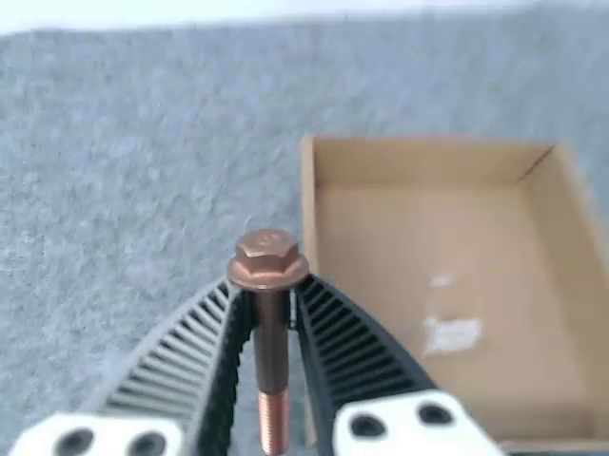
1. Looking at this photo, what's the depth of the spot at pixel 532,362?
Somewhere near 20.4 centimeters.
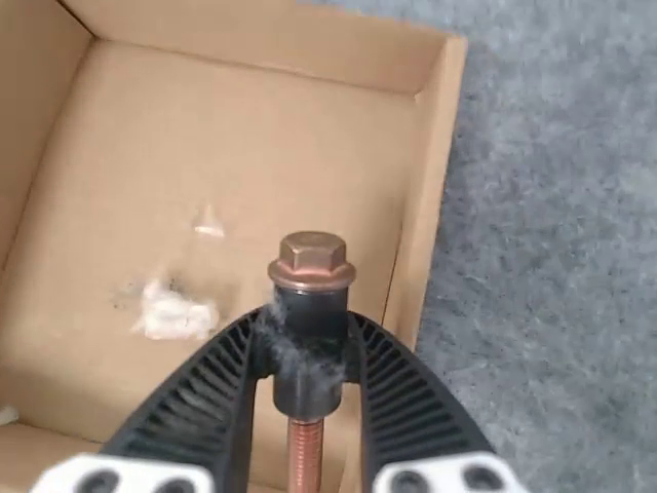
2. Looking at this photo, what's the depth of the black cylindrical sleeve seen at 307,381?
Somewhere near 10.7 centimeters.
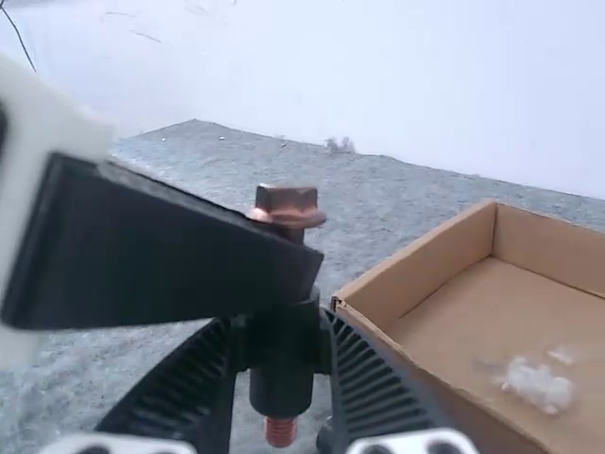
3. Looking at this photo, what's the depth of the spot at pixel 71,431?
Somewhere near 18.1 centimeters.
